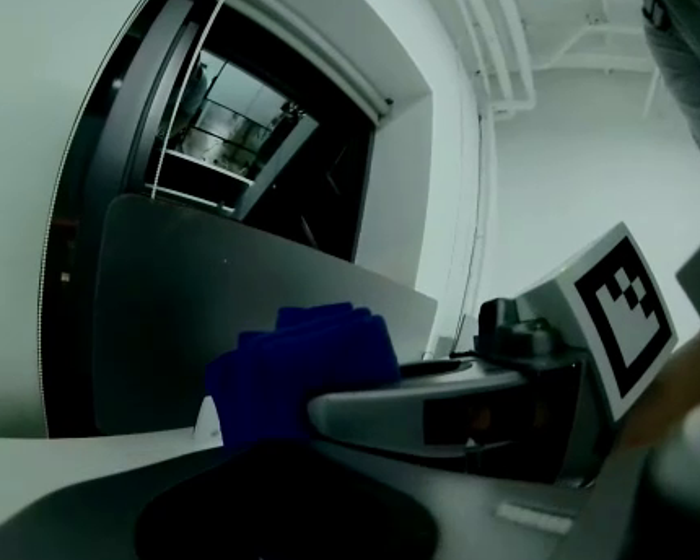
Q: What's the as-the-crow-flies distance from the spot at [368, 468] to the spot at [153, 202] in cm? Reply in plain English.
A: The segment joining the spot at [368, 468] and the spot at [153, 202] has a length of 24.1cm.
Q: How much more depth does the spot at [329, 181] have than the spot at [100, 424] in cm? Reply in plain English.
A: The depth of the spot at [329, 181] minus the depth of the spot at [100, 424] comes out to 89.7cm.
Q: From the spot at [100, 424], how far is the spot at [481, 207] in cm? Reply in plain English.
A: The vector from the spot at [100, 424] to the spot at [481, 207] has a length of 211.9cm.
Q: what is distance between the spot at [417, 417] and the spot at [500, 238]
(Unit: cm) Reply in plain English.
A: A string stretched from the spot at [417, 417] to the spot at [500, 238] would measure 211.9cm.
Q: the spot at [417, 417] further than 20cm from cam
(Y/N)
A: N
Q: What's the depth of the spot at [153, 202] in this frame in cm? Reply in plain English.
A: The scene depth at the spot at [153, 202] is 16.8cm.
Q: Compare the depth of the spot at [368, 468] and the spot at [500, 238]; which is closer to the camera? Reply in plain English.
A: Of the spot at [368, 468] and the spot at [500, 238], the camera is closer to the spot at [368, 468].
